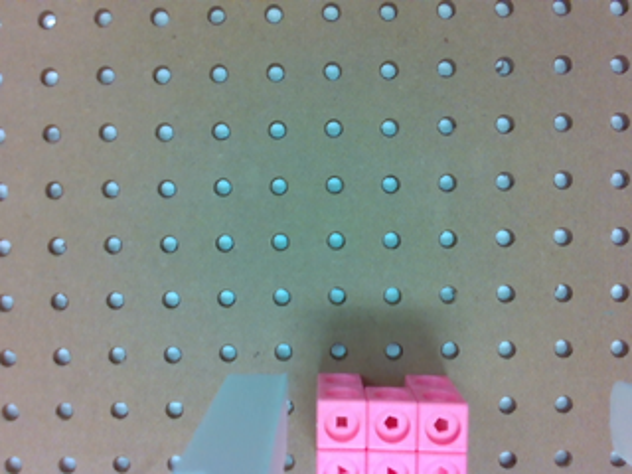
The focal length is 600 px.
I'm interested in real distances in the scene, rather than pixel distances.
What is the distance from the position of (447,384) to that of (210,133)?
15.1 cm

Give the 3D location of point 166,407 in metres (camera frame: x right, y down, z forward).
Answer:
(-0.069, 0.079, 0.278)

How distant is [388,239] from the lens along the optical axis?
10.82 inches

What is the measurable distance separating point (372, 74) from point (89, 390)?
19.1 cm

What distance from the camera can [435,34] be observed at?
0.879ft

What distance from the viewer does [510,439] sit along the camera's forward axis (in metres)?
0.276

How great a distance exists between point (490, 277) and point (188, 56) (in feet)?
0.548

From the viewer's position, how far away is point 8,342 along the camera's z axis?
0.911 ft

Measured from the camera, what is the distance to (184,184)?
0.895 ft

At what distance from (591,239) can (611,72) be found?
2.91 inches

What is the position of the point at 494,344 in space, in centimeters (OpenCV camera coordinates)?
(8.0, 4.9, 27.4)

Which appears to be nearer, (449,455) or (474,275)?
(449,455)

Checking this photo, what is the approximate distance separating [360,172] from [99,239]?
0.398 ft

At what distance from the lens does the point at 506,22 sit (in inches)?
10.52

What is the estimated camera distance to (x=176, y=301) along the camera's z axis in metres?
0.277

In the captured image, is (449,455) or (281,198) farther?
(281,198)

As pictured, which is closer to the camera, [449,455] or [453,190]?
[449,455]

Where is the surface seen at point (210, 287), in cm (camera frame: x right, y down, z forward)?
(-4.9, 2.3, 27.5)

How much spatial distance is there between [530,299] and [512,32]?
0.118 metres

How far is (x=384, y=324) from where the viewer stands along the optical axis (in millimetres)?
274

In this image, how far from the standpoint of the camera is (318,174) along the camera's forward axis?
0.891 feet
